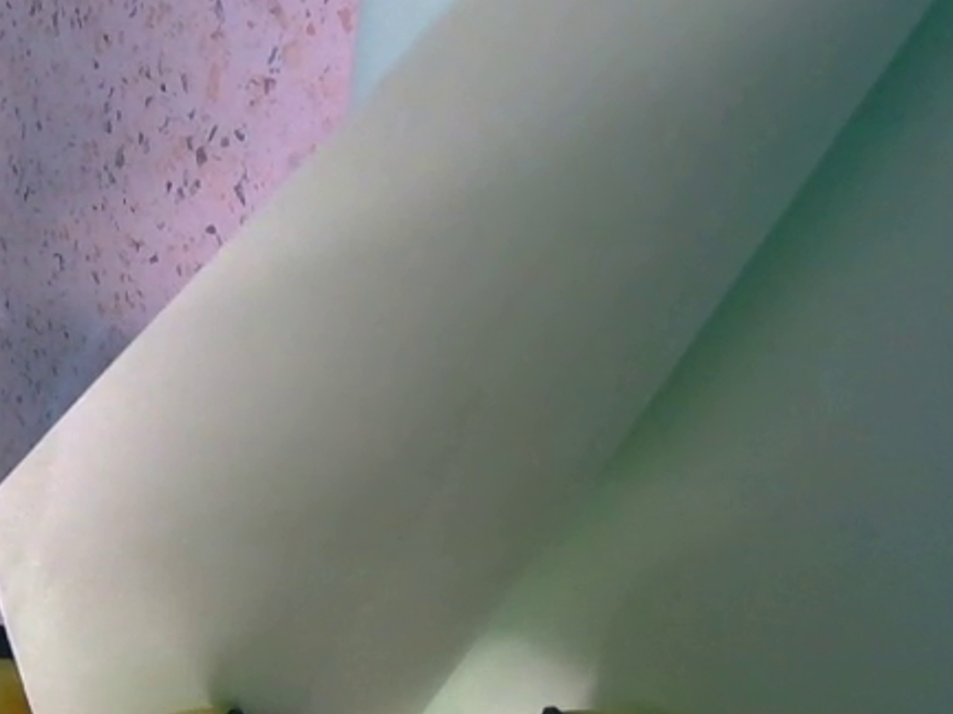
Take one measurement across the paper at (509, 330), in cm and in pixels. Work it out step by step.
True size: about 4.0 cm
Edges: (299, 173), (632, 423)
Apparent size = sqrt((632 - 299)^2 + (423 - 173)^2) = 416 px
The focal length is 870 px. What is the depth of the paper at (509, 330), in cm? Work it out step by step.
Depth = focal length * true size / apparent size = 870 * 4.0 / 416 = 8.4 cm
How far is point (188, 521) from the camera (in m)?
0.094
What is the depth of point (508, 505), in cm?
8.9
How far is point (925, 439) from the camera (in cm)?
6.6
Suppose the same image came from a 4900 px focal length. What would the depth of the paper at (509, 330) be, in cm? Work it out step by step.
Depth = focal length * true size / apparent size = 4900 * 4.0 / 416 = 47.1 cm
